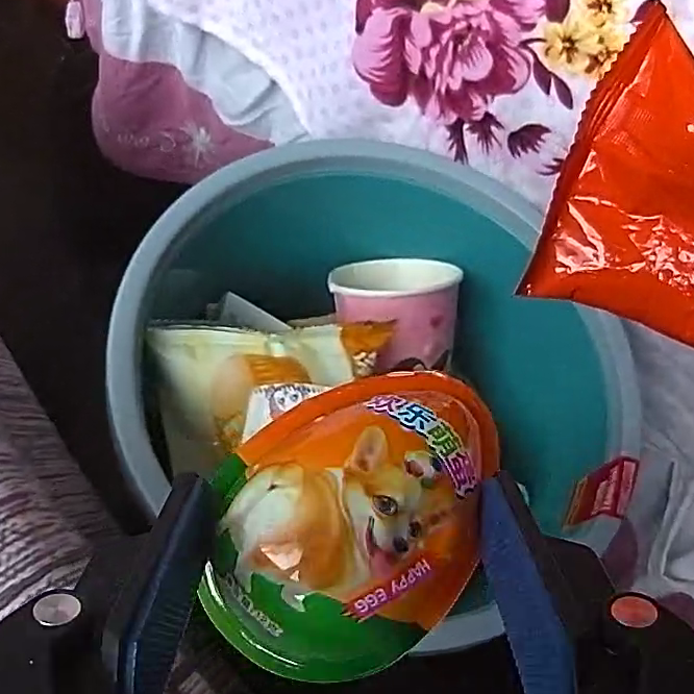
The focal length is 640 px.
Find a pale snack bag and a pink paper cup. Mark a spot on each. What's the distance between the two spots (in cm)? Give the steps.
Pale snack bag: pixel (203, 383), depth ≈ 26.1 cm
Pink paper cup: pixel (396, 300), depth ≈ 30.6 cm
Offset across the image ≈ 9.1 cm
Depth offset = 30.6 − 26.1 = 4.5 cm
Straight-line distance = √(offset across the image² + depth offset²) = √(9.1² + 4.5²) = 10.2 cm
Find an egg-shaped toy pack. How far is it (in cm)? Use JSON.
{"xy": [349, 519], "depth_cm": 10.2}
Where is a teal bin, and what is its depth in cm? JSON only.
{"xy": [193, 238], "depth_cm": 27.5}
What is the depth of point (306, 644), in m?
0.100
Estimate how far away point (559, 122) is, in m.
0.290
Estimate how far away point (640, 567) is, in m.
0.392
